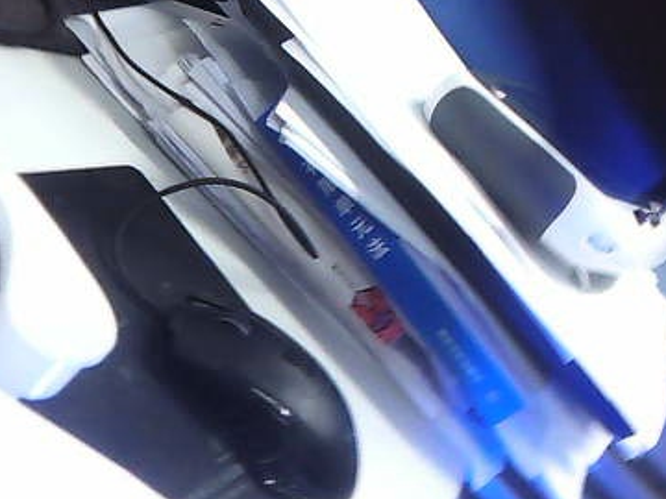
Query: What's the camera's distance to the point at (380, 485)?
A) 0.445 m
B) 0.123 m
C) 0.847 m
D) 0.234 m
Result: A
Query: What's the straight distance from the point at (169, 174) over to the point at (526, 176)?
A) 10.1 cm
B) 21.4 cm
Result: B
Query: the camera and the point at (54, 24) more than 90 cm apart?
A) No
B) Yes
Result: A
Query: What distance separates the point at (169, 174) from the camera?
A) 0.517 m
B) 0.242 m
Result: A
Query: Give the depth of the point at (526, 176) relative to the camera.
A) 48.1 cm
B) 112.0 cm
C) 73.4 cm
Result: A
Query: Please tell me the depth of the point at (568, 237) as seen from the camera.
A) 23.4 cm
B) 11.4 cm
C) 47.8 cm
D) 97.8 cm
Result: C
